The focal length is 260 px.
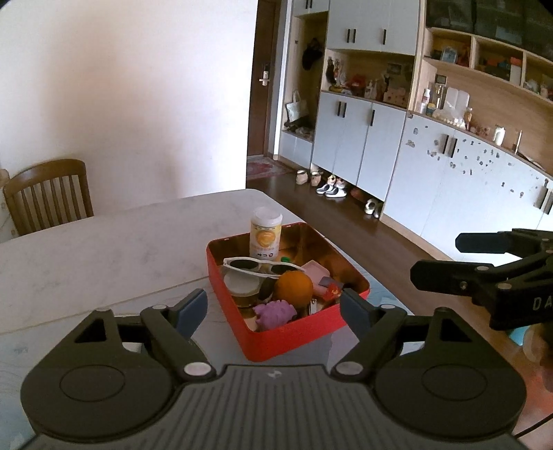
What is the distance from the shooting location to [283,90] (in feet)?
9.059

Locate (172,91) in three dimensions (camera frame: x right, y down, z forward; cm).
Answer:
(-46.6, -64.1, 100.1)

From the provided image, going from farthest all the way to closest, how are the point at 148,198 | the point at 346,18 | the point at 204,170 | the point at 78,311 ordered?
the point at 346,18, the point at 204,170, the point at 148,198, the point at 78,311

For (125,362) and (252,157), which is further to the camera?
(252,157)

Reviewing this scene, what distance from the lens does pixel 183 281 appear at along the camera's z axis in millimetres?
399

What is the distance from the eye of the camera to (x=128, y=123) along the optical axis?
0.963m

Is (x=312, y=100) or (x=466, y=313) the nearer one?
(x=466, y=313)

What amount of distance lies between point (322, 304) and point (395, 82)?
2.364m

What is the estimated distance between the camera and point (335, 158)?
2.427 m

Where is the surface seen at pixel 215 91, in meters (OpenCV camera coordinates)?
(-0.285, -0.683, 1.112)

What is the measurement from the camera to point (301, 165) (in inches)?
114.66

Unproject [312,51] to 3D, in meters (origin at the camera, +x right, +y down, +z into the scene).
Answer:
(0.461, -2.119, 2.506)

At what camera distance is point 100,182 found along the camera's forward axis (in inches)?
40.03

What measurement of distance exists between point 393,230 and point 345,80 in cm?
161.9

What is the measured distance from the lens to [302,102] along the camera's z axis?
2.887 meters

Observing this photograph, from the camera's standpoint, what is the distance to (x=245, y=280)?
0.374 metres

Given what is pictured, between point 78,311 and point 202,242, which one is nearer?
point 78,311

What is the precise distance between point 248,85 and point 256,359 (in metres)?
1.279

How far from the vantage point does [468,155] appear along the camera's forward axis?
4.370 feet

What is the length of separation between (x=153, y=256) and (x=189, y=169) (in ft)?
3.033

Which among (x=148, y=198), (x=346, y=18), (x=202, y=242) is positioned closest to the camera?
(x=202, y=242)

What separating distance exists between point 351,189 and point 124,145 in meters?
2.127
